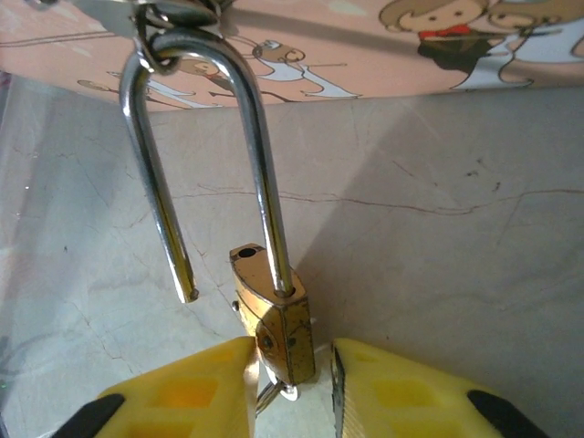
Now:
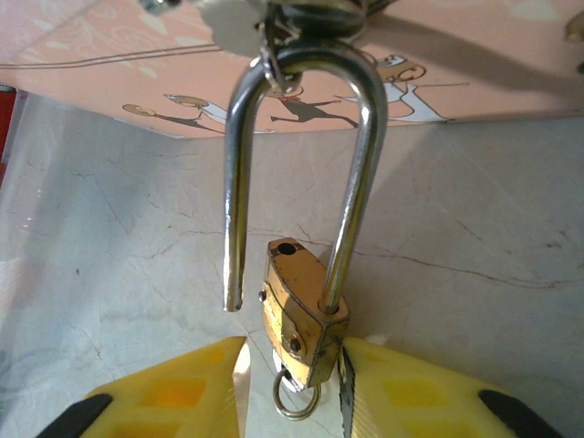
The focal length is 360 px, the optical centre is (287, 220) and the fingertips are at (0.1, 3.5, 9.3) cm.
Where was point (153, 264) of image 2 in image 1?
[132, 232]
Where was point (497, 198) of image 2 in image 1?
[426, 135]
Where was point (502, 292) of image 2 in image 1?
[430, 222]
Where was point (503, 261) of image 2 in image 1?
[431, 193]
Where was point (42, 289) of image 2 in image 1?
[35, 270]
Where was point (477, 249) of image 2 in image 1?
[410, 185]
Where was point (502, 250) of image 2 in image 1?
[430, 183]
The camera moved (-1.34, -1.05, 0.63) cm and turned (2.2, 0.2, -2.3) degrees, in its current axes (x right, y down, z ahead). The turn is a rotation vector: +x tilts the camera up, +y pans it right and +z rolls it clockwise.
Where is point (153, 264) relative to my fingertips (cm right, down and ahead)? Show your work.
In image 1: (132, 232)
Lens distortion: small
Without the rotation = (132, 232) rotated by (-2.2, -0.2, 2.3) degrees = (130, 240)
Parallax in y = 240 - 264 = -24 px
Pixels from centre = 240 - 220 = 20 px
Depth = (focal length * move down - pixels from centre * move ahead) / parallax = (360 * (-1.05) - 20 * 0.63) / (-24) = (-378 - 12.6) / (-24) = -390.6 / (-24) = 16.3 cm
Right of the camera = (x - centre x) * depth / focal length = (153 - 287) * 16.3 / 360 = -6.1 cm
Down from the camera = (y - centre y) * depth / focal length = (264 - 220) * 16.3 / 360 = 2.0 cm
From the fingertips = (right, down, depth) - fingertips = (-6.1, 2.0, 16.3) - (0.1, 3.5, 9.3) = (-6.2, -1.5, 7.0) cm
If I closed now, would that point be between the fingertips? no
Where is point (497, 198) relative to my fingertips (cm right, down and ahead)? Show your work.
In image 1: (426, 135)
Lens distortion: small
Without the rotation = (426, 135) rotated by (-2.2, -0.2, 2.3) degrees = (426, 155)
Parallax in x = 426 - 497 = -71 px
Pixels from centre = 426 - 287 = 139 px
Depth = (focal length * move right - pixels from centre * move ahead) / parallax = (360 * (-1.34) - 139 * 0.63) / (-71) = (-482.4 - 87.57) / (-71) = -569.97 / (-71) = 8.0 cm
Right of the camera = (x - centre x) * depth / focal length = (497 - 287) * 8.0 / 360 = 4.7 cm
Down from the camera = (y - centre y) * depth / focal length = (198 - 220) * 8.0 / 360 = -0.5 cm
From the fingertips = (right, down, depth) - fingertips = (4.7, -0.5, 8.0) - (0.1, 3.5, 9.3) = (4.6, -4.0, -1.3) cm
If I closed now, would that point be between the fingertips? no
